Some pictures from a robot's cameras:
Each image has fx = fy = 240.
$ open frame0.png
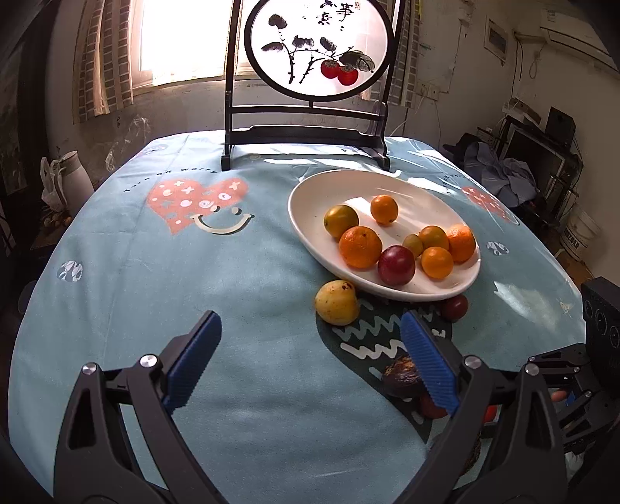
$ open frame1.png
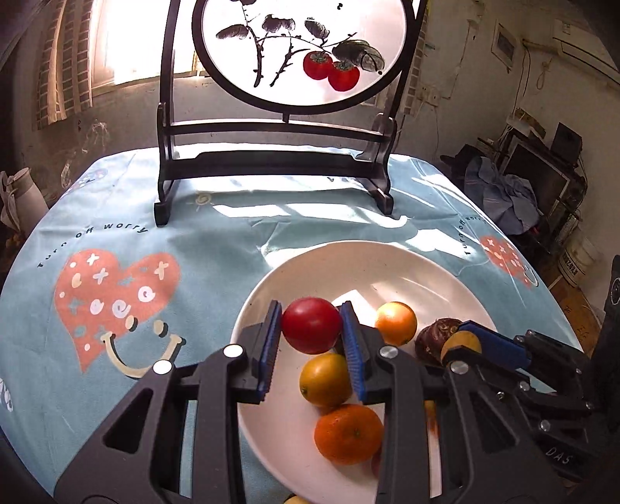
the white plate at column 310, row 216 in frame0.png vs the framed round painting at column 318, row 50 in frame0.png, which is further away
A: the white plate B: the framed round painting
B: the framed round painting
